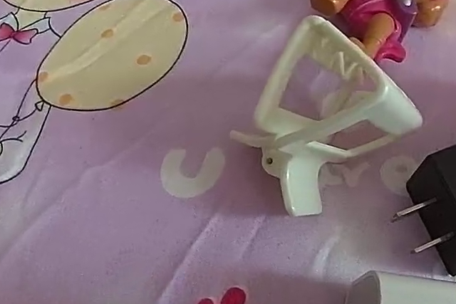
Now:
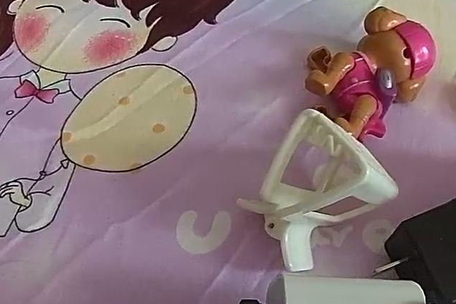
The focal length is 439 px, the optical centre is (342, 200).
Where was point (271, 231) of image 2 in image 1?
[269, 168]
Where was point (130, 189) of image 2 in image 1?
[110, 127]
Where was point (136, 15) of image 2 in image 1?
out of view
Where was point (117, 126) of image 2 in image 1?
[99, 61]
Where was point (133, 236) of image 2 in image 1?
[111, 181]
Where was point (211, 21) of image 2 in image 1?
out of view
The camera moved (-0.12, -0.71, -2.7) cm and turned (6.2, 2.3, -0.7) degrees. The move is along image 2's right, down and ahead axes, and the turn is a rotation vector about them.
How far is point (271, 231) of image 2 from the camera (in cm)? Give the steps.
In image 1: (269, 168)
Lens distortion: small
Corrected for the turn = (269, 168) rotated by (-6.2, -2.3, 0.7) degrees = (251, 215)
Shift in x = 251 - 271 = -20 px
Pixels from centre = 251 - 342 = -91 px
Depth = (focal length * move right - pixels from centre * move ahead) / shift = (439 * (-0.12) - (-91) * (-2.7)) / (-20) = (-52.68 - 245.7) / (-20) = -298.38 / (-20) = 14.9 cm
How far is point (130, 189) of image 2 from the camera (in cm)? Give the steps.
In image 1: (110, 127)
Lens distortion: too large to triangulate
Estimated depth: about 16.2 cm
